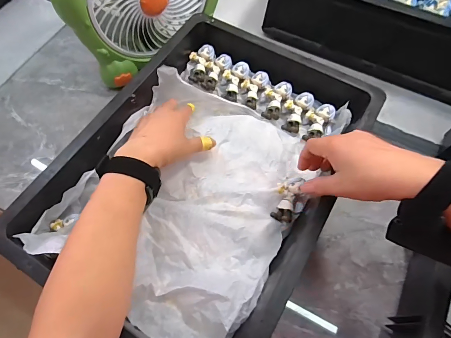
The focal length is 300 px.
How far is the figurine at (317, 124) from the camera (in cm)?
46.1
